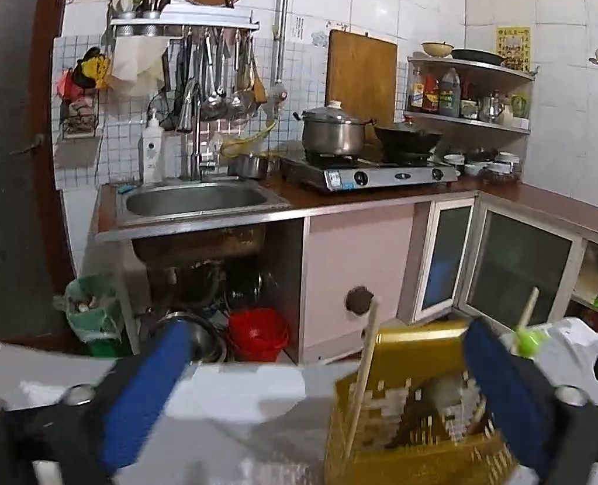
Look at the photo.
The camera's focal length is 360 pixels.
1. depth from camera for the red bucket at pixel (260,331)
Estimated at 133.4 cm.
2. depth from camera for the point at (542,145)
Estimated at 164.5 cm.
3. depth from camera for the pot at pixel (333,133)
Estimated at 126.7 cm.
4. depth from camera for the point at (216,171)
Estimated at 143.4 cm.
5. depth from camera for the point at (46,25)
Estimated at 93.0 cm.
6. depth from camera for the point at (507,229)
Estimated at 140.0 cm.
